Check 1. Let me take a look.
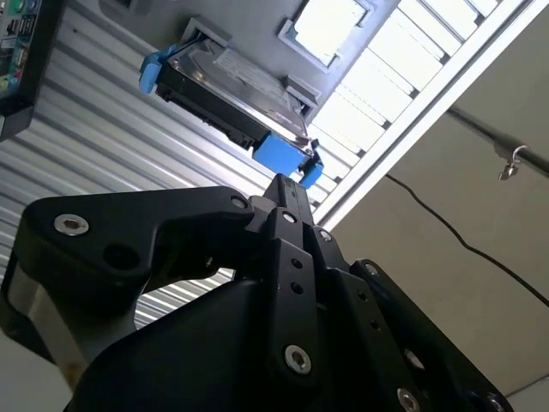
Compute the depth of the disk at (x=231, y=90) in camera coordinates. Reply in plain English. Roughly 0.198 metres from the viewpoint.
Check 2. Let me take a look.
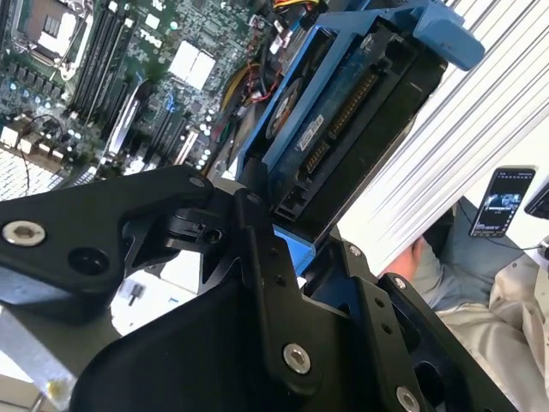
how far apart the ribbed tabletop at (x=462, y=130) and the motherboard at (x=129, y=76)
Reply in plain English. 0.462 metres or so.
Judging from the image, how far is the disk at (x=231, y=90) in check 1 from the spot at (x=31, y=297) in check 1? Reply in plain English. About 0.156 metres, straight-line.
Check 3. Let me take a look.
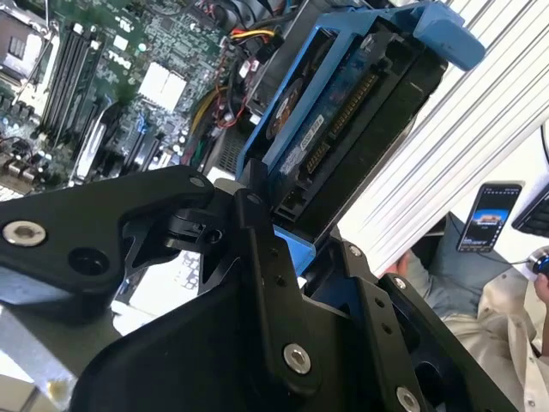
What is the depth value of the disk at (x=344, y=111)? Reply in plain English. The depth is 0.110 metres.
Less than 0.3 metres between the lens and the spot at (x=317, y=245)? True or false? true
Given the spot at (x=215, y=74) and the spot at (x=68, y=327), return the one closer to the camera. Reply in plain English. The spot at (x=68, y=327), I think.
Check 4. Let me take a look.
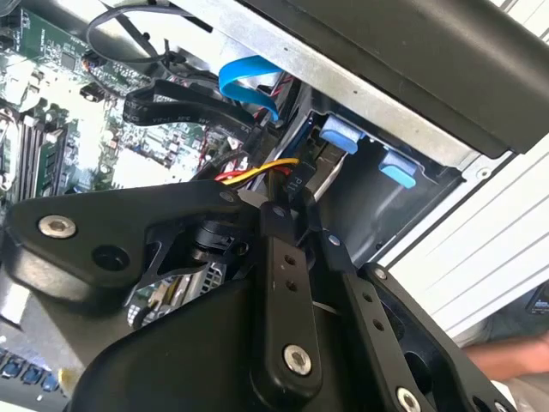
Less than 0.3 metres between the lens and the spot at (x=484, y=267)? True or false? false
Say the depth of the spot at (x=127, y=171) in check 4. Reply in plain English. The spot at (x=127, y=171) in check 4 sits about 0.327 metres away.
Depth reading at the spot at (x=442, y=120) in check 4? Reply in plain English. Roughly 0.122 metres from the viewpoint.
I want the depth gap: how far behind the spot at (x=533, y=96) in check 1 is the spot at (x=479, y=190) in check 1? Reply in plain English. Close to 0.215 metres.
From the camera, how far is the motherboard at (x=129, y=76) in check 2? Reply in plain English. Close to 0.424 metres.
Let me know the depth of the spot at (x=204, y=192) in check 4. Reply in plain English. It's roughly 0.107 metres from the lens.
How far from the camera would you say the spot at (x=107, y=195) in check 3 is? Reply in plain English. 0.083 metres, roughly.
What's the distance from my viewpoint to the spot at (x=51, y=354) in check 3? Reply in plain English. I'd say 0.059 metres.
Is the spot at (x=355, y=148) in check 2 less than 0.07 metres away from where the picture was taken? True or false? false
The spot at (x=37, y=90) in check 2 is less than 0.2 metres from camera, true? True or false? false
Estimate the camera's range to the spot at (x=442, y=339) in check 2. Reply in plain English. Close to 0.095 metres.
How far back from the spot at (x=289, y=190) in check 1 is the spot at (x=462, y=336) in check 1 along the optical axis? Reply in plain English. My estimate is 1.673 metres.
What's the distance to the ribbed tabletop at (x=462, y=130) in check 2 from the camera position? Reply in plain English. About 0.488 metres from the camera.
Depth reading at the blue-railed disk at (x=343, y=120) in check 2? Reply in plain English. Roughly 0.111 metres from the viewpoint.
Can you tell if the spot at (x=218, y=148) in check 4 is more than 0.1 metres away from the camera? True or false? true
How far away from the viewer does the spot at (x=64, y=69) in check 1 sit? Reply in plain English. It's about 0.324 metres away.
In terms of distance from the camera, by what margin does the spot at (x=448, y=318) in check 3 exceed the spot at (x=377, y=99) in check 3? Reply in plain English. Around 0.748 metres deeper.
